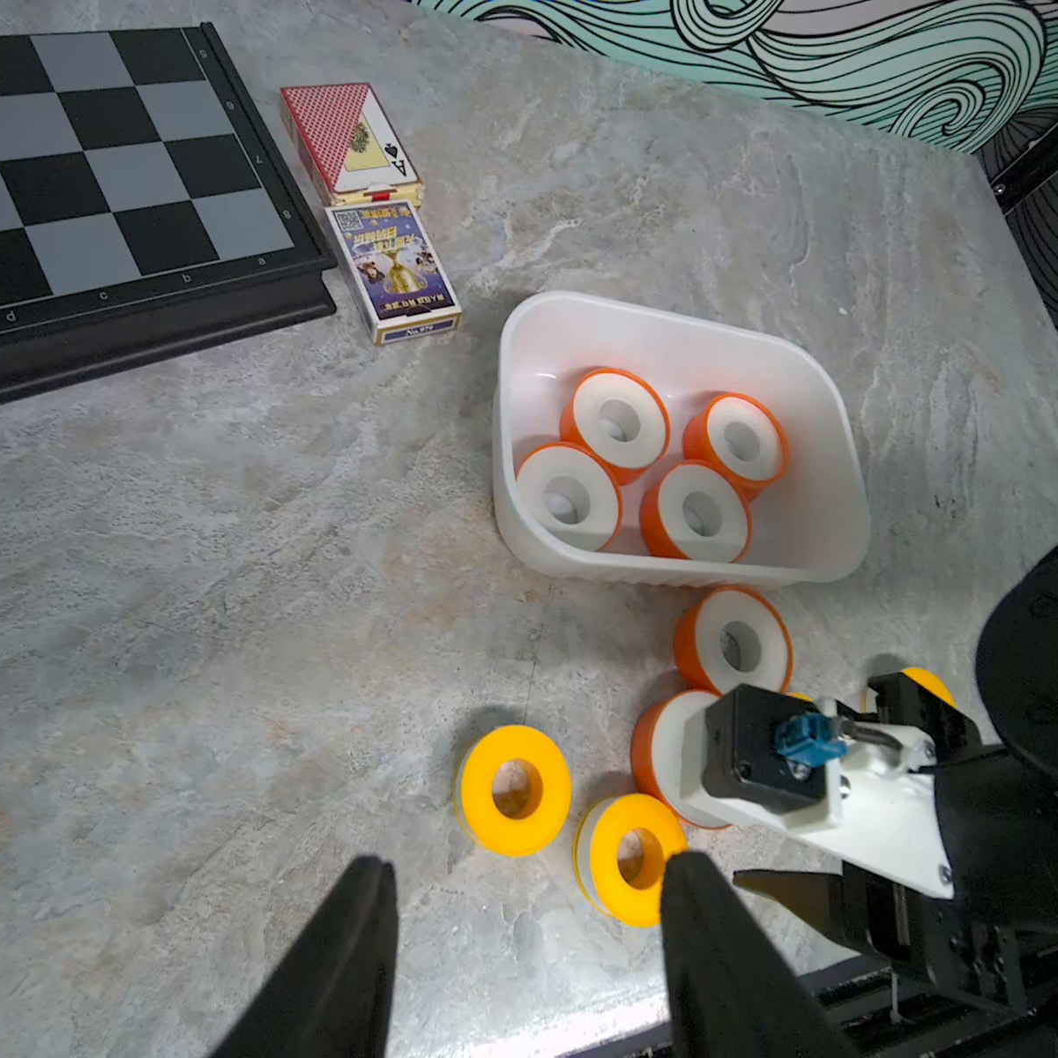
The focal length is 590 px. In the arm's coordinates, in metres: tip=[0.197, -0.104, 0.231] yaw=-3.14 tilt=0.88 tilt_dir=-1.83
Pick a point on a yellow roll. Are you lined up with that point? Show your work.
Yellow roll: at (515, 835)
Where the gripper would land if it went straight down: (395, 814)
Offset right in the image ~ 0.059 m
Offset up in the image ~ -0.009 m
Image right, in the arm's axes = (cos(yaw), sin(yaw)) = (cos(-3.14), sin(-3.14)) = (-1.000, -0.002)
Image up, in the arm's axes = (-sin(yaw), cos(yaw)) = (0.002, -1.000)
Move = offset right * image right + offset up * image up = 0.059 * (-1.000, -0.002) + (-0.009) * (0.002, -1.000) = (-0.059, 0.009) m
Goal = tip + move = (0.197, -0.104) + (-0.059, 0.009) = (0.138, -0.095) m
Distance to move = sqrt((-0.059)**2 + 0.009**2) = 0.060 m
Lined up (within 0.02 m)? 0.060 >= 0.02, so no
